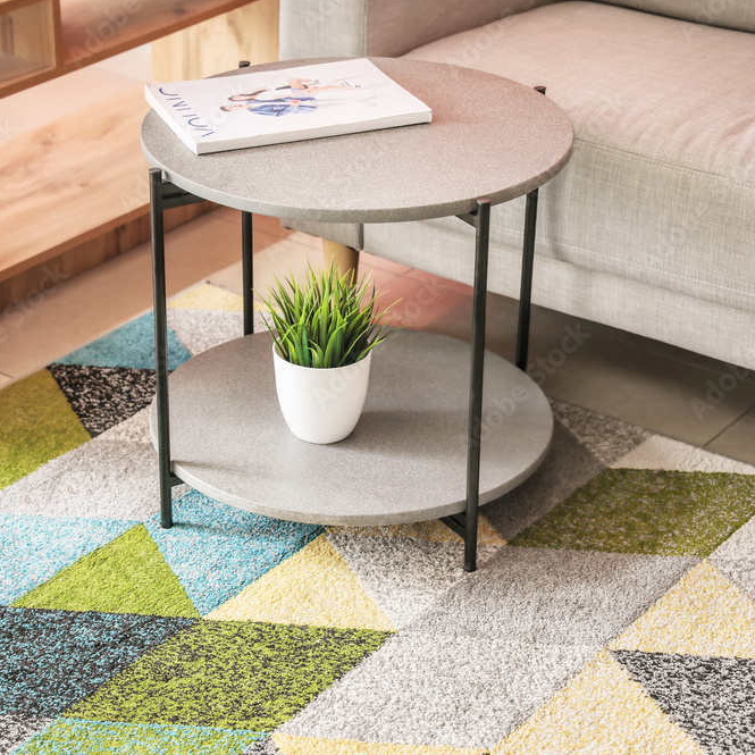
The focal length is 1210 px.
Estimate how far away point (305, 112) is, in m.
1.432
